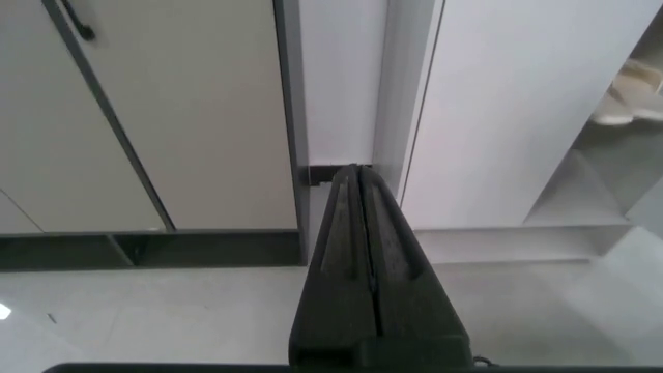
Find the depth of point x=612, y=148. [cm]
Roughly 74.1cm.

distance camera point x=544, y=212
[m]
Roughly 0.725m.

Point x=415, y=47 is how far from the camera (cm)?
Roughly 47.9cm.

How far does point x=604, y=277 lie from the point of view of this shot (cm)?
Roughly 78.4cm.

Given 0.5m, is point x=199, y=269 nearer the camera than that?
No.

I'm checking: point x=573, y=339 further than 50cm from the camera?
Yes.

